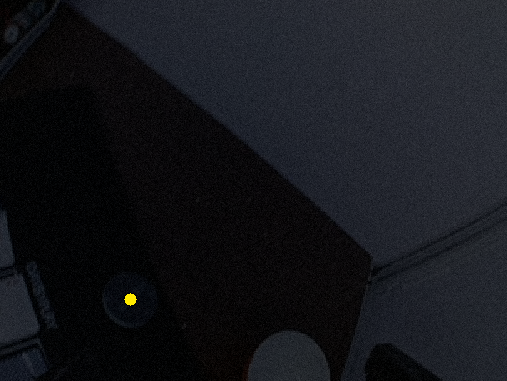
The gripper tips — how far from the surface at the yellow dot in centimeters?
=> 26.0 centimeters.
